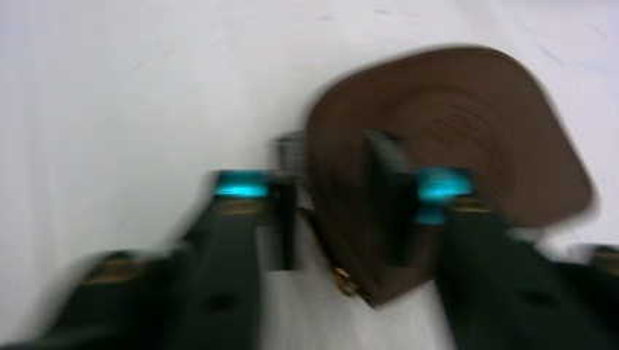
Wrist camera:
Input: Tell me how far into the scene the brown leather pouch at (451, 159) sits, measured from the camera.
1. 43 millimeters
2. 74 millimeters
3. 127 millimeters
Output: 3. 127 millimeters
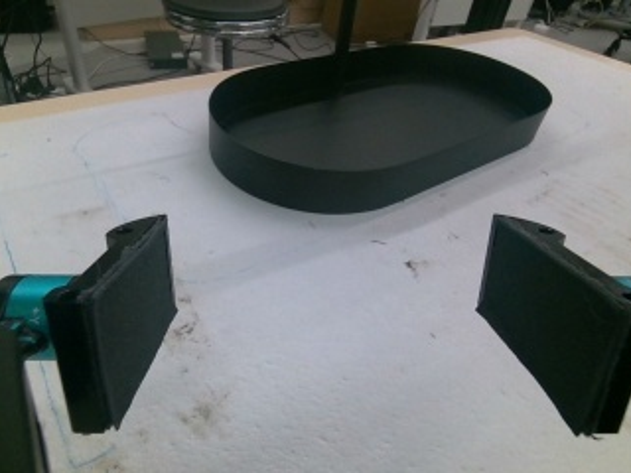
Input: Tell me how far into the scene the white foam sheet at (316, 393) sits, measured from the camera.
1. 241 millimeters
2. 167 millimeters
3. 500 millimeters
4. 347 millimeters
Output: 2. 167 millimeters
